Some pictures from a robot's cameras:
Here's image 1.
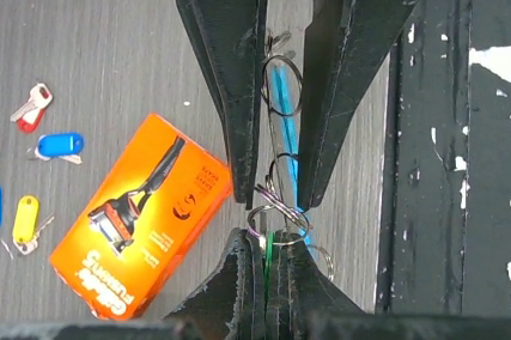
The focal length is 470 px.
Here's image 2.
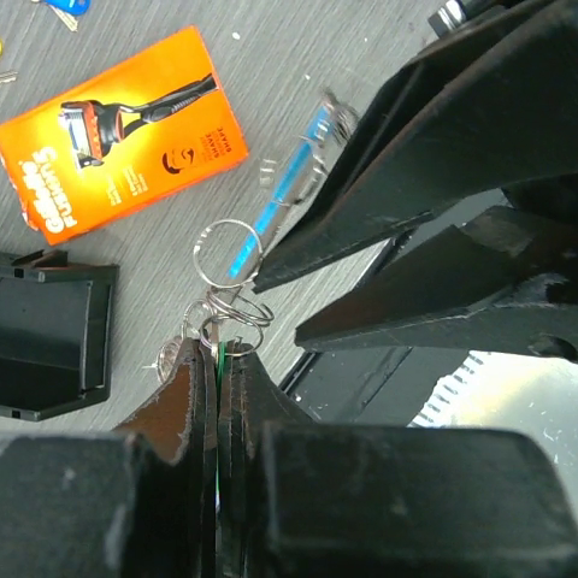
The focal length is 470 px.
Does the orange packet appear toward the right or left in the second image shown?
Left

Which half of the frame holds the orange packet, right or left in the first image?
Left

